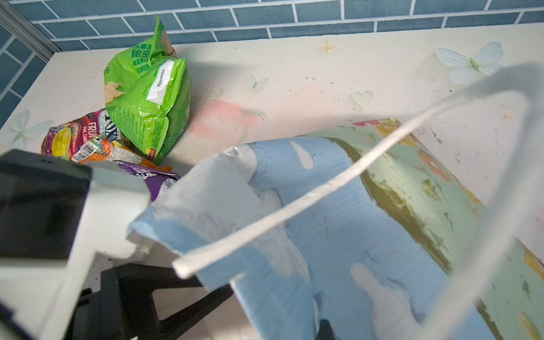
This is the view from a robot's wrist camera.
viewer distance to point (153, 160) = 44 cm.
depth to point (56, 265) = 11 cm.
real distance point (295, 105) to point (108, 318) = 37 cm.
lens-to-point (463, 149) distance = 32 cm.
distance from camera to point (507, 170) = 29 cm.
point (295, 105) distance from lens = 44 cm.
